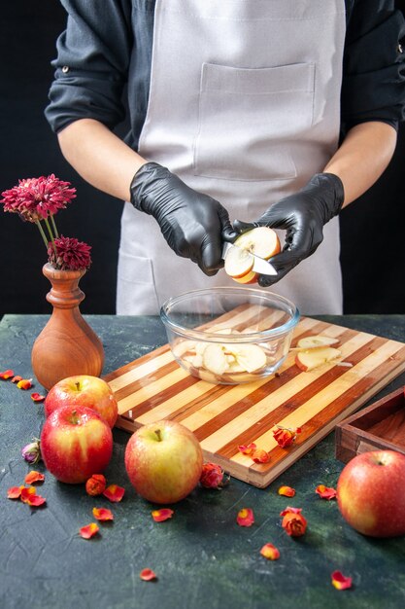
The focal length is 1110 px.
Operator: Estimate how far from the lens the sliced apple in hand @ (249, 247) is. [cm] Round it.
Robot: 141 cm
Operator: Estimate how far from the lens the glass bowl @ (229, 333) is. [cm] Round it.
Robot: 146 cm
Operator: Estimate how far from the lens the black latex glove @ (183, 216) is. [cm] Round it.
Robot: 147 cm
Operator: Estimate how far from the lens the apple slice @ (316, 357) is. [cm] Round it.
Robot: 145 cm
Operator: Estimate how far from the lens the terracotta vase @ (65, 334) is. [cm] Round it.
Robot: 135 cm
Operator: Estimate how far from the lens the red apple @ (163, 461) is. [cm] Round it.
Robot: 115 cm
